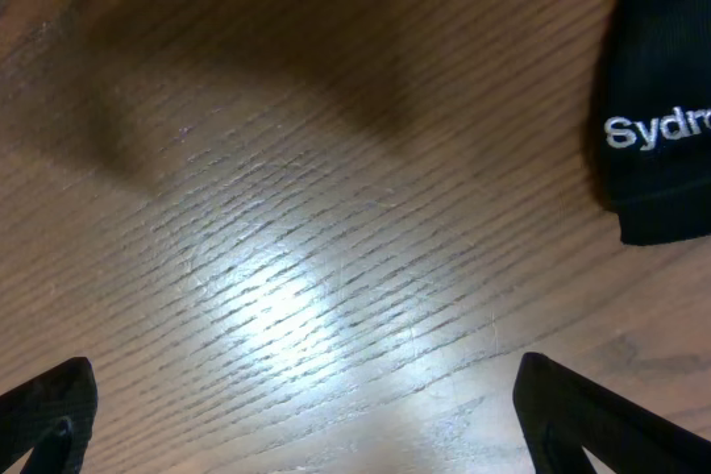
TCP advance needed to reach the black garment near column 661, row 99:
5.1 centimeters
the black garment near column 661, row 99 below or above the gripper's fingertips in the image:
above
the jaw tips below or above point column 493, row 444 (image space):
above
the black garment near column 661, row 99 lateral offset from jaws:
right 9.9 centimeters
